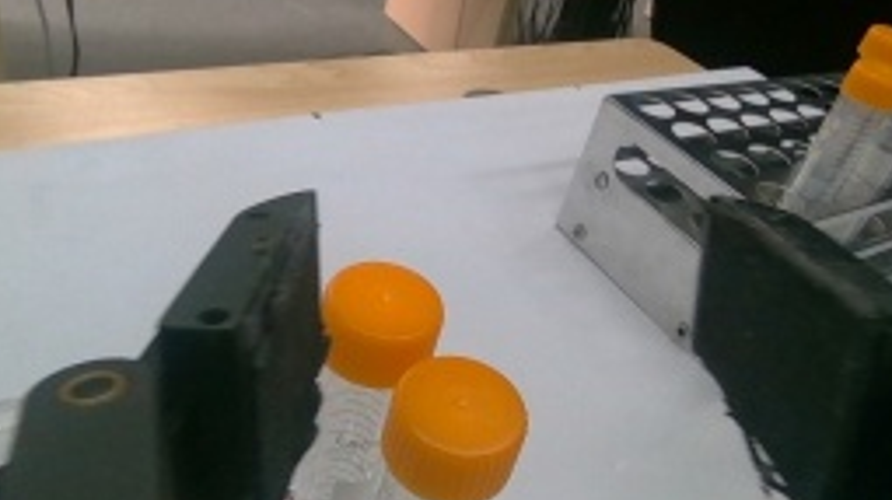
Give your best guess for how wide the orange cap at (456,410) is.
I'd say 2.0 centimeters.
Need to know the nearer one: the orange cap at (456,410) or the perforated metal rack.
Looks like the orange cap.
